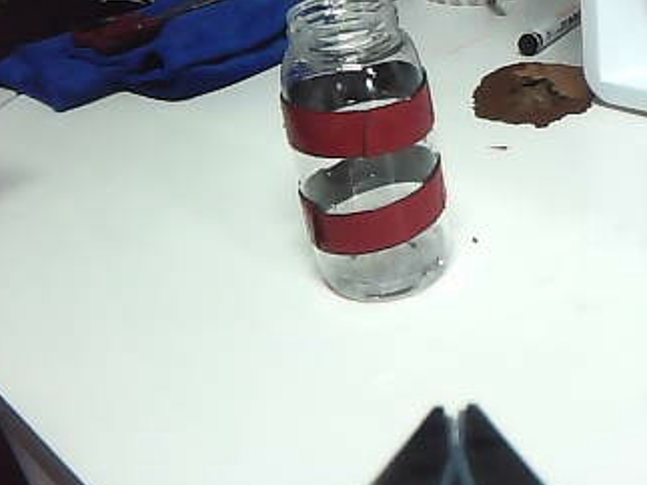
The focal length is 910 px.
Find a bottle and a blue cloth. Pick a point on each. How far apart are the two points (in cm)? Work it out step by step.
Bottle: at (353, 77), depth ≈ 35.9 cm
Blue cloth: at (223, 43), depth ≈ 66.7 cm
Difference in the image plane ≈ 13.9 cm
Depth difference = 66.7 − 35.9 = 30.8 cm
Straight-line distance = √(difference in the image plane² + depth difference²) = √(13.9² + 30.8²) = 33.8 cm
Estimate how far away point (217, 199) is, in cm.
51.3
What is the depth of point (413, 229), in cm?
39.0
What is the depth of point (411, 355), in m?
0.370
